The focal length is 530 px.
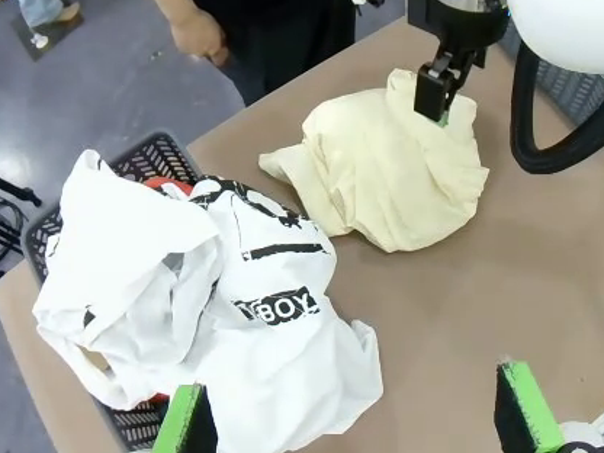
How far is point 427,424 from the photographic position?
552mm

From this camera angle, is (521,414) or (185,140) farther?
(185,140)

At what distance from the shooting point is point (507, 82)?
26.56 inches

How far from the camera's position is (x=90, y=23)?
199.7 centimetres

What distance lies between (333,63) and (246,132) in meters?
0.160

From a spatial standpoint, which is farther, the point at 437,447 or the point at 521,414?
the point at 437,447

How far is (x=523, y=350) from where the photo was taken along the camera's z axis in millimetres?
563

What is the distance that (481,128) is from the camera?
658mm

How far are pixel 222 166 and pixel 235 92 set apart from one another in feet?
3.758

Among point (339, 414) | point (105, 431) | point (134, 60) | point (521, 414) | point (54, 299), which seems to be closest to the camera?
point (521, 414)

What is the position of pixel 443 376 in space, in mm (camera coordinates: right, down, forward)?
(160, 172, 567)

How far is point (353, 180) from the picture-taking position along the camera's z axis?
598mm

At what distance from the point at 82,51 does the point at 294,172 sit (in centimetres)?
173.4

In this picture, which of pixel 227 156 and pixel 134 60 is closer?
pixel 227 156

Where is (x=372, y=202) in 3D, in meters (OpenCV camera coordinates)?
(0.080, -0.027, 0.595)

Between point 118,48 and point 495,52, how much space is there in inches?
65.07

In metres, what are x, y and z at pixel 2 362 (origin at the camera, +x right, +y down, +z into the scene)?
(-1.032, 0.461, 1.559)

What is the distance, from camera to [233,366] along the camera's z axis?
1.461 feet

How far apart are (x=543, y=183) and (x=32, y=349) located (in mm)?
715

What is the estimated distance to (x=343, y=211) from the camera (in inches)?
23.73

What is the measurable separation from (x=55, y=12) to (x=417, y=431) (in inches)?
84.33

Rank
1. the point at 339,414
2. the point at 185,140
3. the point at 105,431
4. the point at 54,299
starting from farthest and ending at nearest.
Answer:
the point at 185,140 → the point at 105,431 → the point at 339,414 → the point at 54,299

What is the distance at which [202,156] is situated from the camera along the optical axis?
2.297ft
